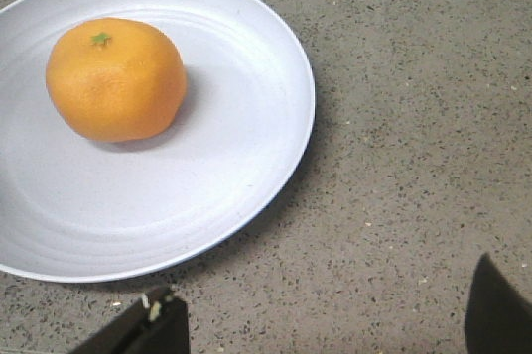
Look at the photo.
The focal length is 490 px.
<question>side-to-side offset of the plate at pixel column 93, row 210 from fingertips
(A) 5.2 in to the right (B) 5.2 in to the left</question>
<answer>B</answer>
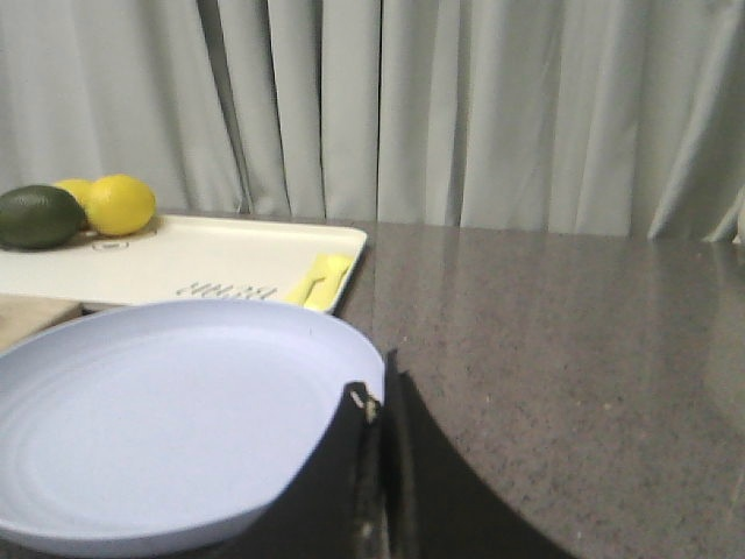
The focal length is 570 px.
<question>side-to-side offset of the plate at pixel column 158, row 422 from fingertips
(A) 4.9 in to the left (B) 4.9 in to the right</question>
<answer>A</answer>
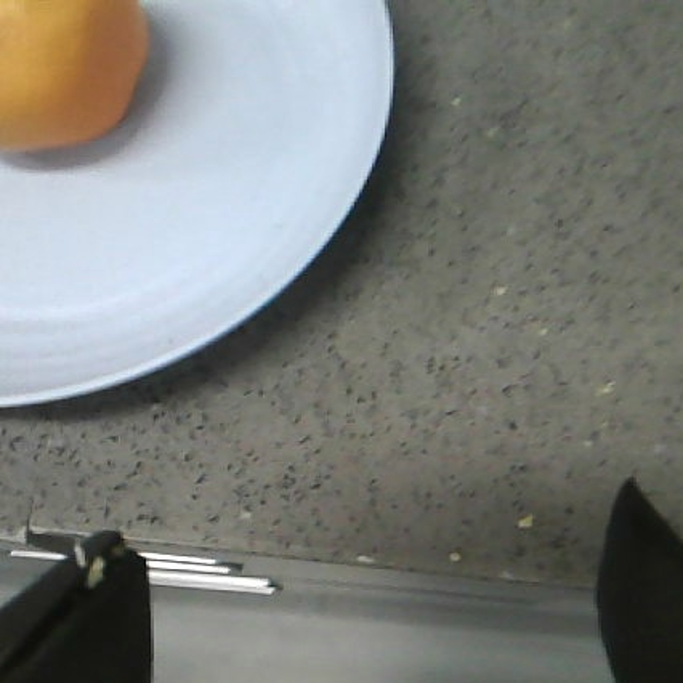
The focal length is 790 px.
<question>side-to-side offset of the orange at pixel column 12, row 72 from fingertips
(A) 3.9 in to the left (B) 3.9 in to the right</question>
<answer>A</answer>
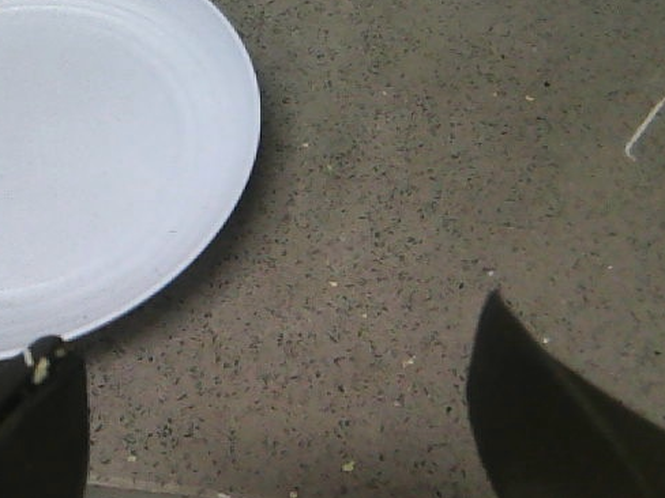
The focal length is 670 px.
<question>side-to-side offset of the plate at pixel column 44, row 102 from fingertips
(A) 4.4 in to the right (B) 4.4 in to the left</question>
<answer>B</answer>
